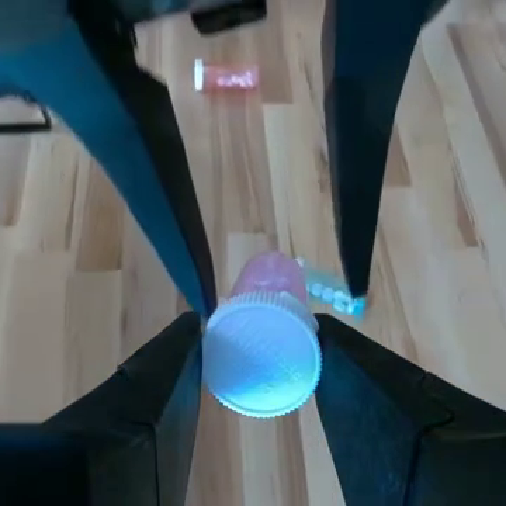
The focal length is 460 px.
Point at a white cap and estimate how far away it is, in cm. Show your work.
Location: (262, 343)
Edges: (262, 293), (262, 416)
Size in pixels = 416 - 293 = 123 px
Actual size: about 2.6 cm
Depth = focal length * actual size / size in pixels = 460 * 2.6 / 123 = 9.7 cm
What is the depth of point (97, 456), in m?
0.04
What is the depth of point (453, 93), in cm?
46.7
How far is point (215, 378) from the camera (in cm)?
9.4
